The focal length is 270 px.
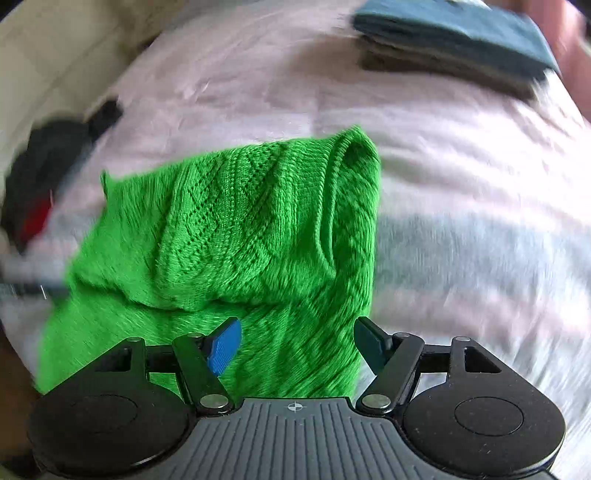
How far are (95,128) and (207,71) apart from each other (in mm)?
364

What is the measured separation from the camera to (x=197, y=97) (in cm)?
47.2

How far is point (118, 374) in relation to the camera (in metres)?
0.060

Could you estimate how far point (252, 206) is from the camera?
0.827 feet

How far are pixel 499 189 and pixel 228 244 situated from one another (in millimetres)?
264

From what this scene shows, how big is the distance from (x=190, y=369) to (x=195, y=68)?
726mm

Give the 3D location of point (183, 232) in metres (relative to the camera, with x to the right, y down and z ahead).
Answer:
(-0.115, -0.025, 0.266)

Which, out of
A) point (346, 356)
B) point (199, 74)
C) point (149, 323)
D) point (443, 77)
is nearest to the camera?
point (346, 356)

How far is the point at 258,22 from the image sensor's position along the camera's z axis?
59.9 cm

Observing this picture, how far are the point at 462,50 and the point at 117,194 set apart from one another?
53.4 cm

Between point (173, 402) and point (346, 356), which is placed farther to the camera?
point (346, 356)

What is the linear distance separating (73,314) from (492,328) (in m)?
0.440

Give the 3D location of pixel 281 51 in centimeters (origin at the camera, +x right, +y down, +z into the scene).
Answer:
(-3.2, -43.8, 47.2)

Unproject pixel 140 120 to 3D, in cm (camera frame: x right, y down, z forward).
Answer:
(-35.0, -30.7, 49.8)

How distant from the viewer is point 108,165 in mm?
448

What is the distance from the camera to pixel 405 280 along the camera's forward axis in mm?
205

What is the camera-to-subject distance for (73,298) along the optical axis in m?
0.274

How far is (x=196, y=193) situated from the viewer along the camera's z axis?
0.278 meters

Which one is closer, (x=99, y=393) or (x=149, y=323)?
(x=99, y=393)

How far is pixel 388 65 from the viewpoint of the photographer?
1.135 ft

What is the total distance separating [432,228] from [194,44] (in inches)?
35.85

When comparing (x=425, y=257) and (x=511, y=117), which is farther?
(x=511, y=117)

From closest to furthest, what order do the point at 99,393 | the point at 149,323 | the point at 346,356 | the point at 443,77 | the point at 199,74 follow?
the point at 99,393 → the point at 346,356 → the point at 149,323 → the point at 443,77 → the point at 199,74
